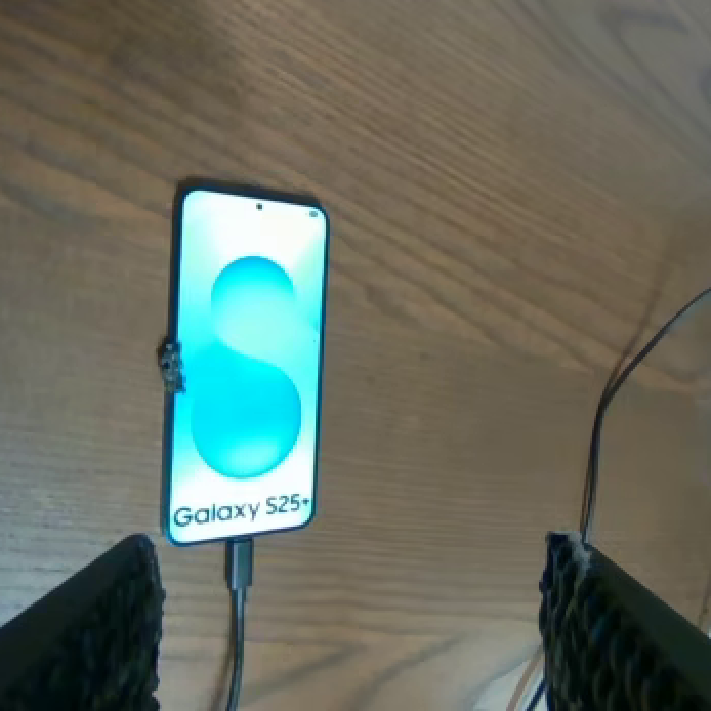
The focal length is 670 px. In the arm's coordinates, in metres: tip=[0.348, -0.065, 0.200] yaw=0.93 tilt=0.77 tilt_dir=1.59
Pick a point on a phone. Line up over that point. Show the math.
Phone: at (246, 312)
Where the gripper would land: (39, 419)
Gap right in the image ≈ 0.084 m
Gap up in the image ≈ 0.044 m
Image right, in the arm's axes = (cos(yaw), sin(yaw)) = (cos(0.93), sin(0.93)) = (0.598, 0.802)
Image up, in the arm's axes = (-sin(yaw), cos(yaw)) = (-0.802, 0.598)
Move = gap right * image right + gap up * image up = 0.084 * (0.598, 0.802) + 0.044 * (-0.802, 0.598) = (0.015, 0.094) m
Target = tip + move = (0.348, -0.065) + (0.015, 0.094) = (0.363, 0.029) m
Distance to move = sqrt(0.015^2 + 0.094^2) = 0.095 m
Lined up before the move (within 0.02 m)? 0.095 >= 0.02, so no
